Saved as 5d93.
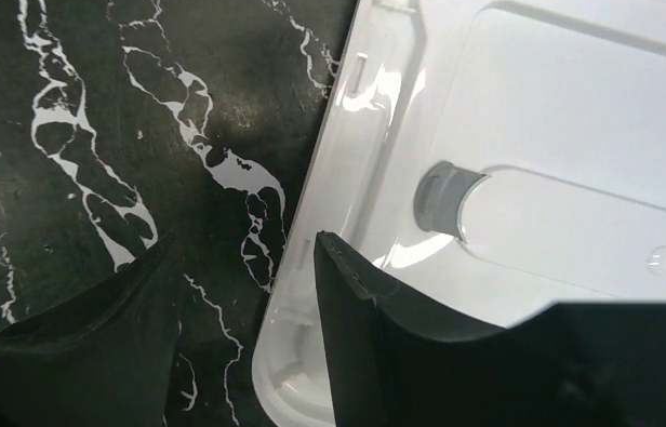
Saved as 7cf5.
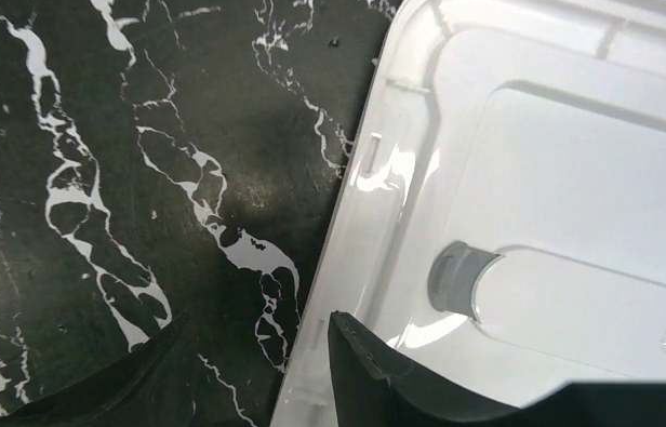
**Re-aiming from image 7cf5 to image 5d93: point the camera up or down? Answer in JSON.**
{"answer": "down"}

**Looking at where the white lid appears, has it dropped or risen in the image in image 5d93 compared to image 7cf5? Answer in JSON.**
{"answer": "risen"}

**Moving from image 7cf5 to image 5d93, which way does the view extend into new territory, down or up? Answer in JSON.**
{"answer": "down"}

